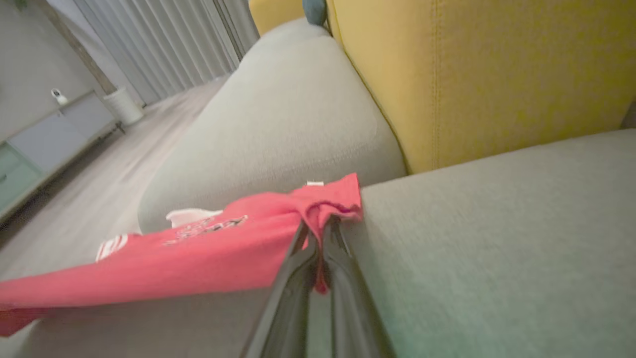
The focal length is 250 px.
**Range to pixel (148,96) in m? Answer in JSON.**
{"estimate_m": 3.354}

**Tell me how far into the scene pixel (518,164) sits, measured from the camera. Measure in m. Answer in JSON.**
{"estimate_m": 0.246}

**Give me the range from the camera to pixel (178,192). Measure in m. Answer in JSON.**
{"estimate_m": 0.470}

